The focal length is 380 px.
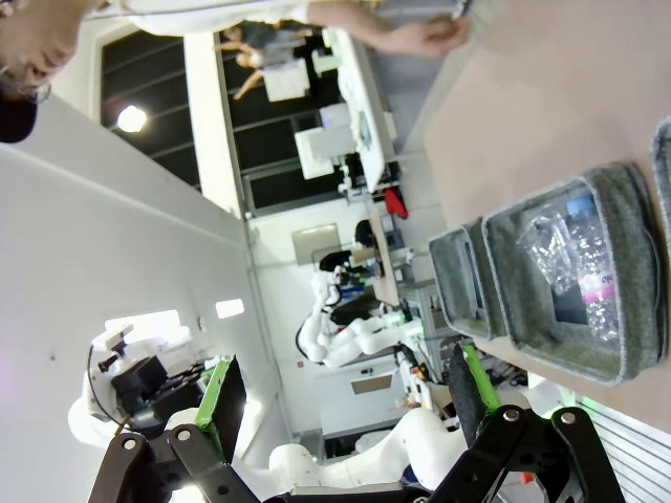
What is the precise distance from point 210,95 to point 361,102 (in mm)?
4577

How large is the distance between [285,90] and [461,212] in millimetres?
4405

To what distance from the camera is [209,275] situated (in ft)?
13.40

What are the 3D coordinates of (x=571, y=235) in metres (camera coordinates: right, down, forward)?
(0.292, -0.034, 0.401)

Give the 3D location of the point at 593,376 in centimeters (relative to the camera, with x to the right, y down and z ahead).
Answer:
(28.9, 12.5, 33.9)

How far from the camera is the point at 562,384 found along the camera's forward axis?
54.1cm

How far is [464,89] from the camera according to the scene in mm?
667

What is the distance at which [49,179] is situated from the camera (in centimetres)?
172.8

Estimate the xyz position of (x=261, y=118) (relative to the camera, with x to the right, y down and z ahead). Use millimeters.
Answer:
(-1091, -2266, 5683)

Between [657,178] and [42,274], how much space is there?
86.26 inches

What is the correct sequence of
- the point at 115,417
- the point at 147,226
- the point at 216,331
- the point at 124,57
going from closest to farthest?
the point at 115,417 → the point at 147,226 → the point at 216,331 → the point at 124,57

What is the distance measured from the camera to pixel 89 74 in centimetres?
426.2

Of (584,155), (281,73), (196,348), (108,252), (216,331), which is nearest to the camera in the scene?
(584,155)

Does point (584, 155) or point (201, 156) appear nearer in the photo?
point (584, 155)

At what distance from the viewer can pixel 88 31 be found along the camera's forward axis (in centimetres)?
417.5

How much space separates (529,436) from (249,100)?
246.60 inches

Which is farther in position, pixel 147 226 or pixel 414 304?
pixel 147 226

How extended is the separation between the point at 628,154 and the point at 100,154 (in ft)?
9.46

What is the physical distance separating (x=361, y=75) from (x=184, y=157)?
4.46m

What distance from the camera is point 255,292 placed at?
5.80 meters

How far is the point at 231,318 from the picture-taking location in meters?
4.49

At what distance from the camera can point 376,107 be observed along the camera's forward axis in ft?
5.70

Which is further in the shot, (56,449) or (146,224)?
(146,224)
